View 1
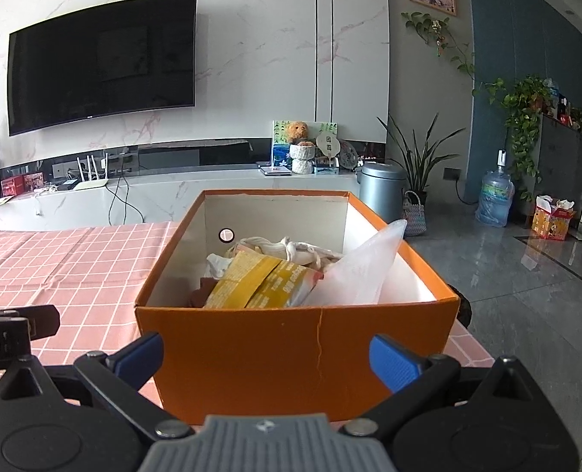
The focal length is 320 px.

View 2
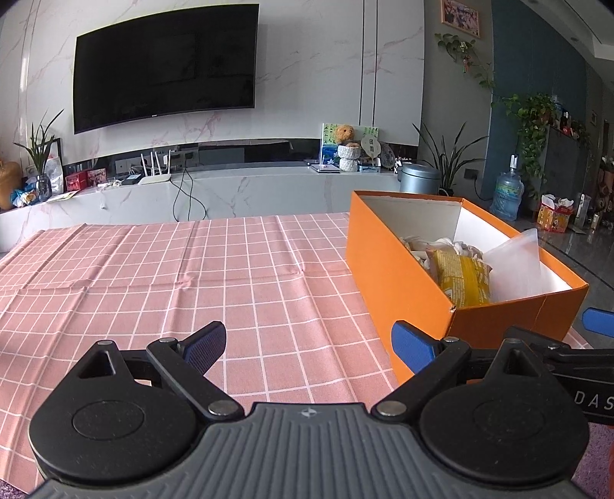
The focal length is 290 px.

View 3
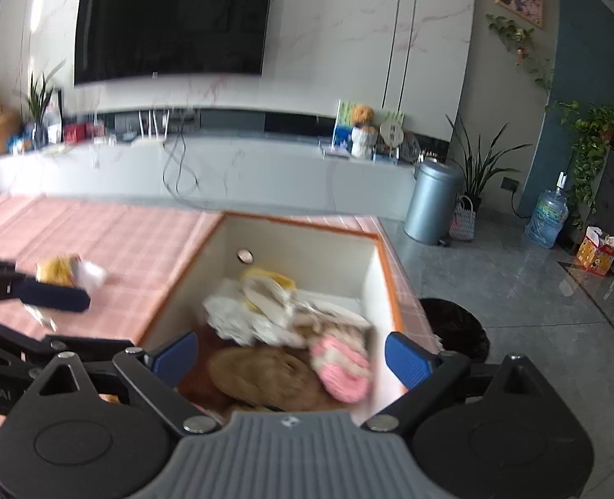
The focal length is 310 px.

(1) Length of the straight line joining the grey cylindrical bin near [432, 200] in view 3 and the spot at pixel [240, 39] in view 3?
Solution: 1.30 m
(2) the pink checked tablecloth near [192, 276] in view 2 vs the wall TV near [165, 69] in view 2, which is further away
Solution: The wall TV
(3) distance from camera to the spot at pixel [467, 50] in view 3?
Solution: 1.43 m
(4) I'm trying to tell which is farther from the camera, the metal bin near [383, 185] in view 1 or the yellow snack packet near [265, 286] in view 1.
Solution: The metal bin
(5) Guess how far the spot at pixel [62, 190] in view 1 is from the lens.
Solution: 1.44 m
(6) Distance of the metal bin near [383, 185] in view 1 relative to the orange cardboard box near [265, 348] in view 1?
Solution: 1.50 m
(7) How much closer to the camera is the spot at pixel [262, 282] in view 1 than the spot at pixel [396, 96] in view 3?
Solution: 1.36 m
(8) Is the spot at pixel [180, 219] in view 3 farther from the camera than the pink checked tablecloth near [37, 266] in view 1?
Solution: Yes
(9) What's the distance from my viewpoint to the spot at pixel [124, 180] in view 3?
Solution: 1.53 m
